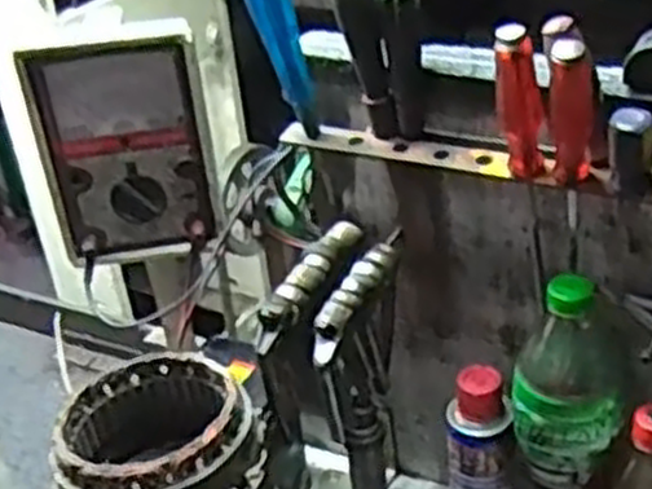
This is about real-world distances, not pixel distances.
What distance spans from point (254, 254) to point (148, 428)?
0.528 metres

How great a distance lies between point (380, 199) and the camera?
742 millimetres

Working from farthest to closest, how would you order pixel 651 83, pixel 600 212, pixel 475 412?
pixel 475 412, pixel 600 212, pixel 651 83

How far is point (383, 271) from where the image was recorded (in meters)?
0.713

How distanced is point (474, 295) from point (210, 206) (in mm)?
214

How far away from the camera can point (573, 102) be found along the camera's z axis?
568 mm

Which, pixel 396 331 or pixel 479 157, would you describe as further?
pixel 396 331

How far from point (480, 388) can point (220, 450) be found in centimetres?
20.2

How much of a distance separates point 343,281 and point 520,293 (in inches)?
5.21

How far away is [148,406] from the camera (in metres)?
0.707

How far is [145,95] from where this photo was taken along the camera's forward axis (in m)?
0.746

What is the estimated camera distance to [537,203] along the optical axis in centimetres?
66.2

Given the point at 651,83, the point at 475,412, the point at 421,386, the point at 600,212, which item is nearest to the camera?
the point at 651,83

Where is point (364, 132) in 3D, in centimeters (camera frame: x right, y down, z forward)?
(2.7, -7.7, 69.8)

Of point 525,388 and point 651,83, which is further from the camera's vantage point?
point 525,388

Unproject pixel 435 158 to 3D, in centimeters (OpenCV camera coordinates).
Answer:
(7.1, -5.6, 65.9)

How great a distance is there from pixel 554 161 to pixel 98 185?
13.64 inches

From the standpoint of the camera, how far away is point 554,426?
0.671m

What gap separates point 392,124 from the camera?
682 mm

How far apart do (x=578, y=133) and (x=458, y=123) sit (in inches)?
4.07

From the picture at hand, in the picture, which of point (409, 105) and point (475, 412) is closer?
point (409, 105)

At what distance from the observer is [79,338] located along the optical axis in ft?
3.777

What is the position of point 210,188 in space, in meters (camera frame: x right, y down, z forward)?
(-0.087, -0.043, 0.785)
